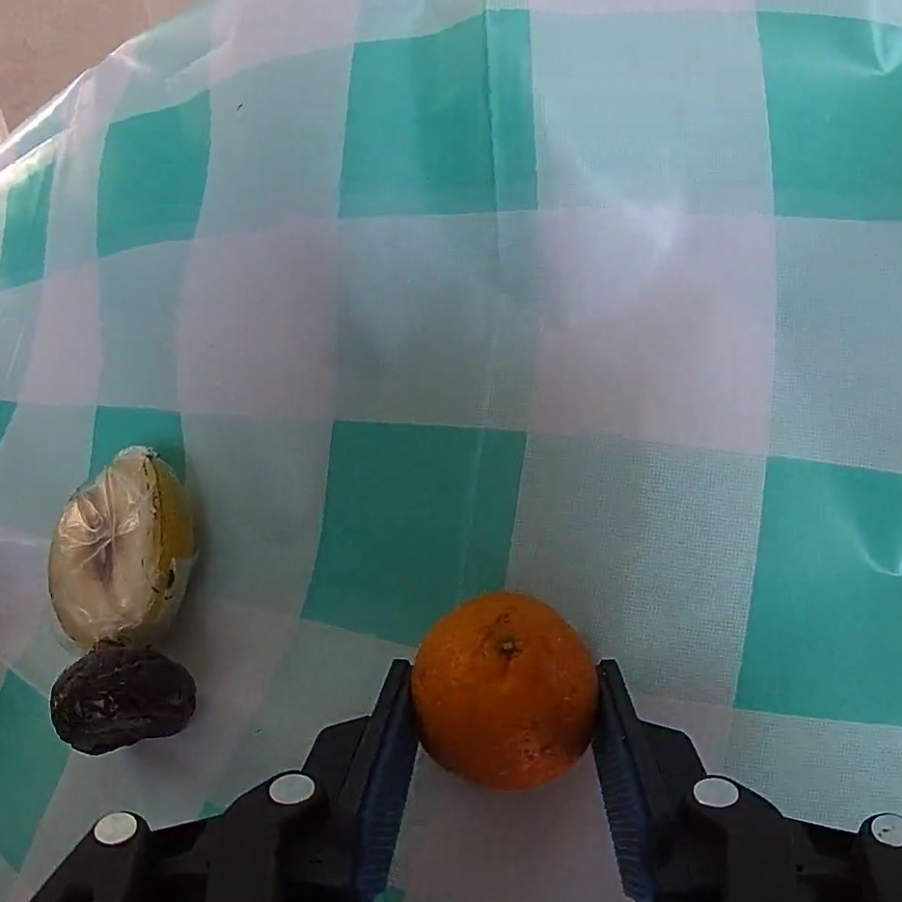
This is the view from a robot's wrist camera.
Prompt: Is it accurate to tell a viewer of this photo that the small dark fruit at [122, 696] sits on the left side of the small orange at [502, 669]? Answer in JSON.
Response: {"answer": "yes"}

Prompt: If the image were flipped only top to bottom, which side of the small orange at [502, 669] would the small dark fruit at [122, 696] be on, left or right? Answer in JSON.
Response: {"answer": "left"}

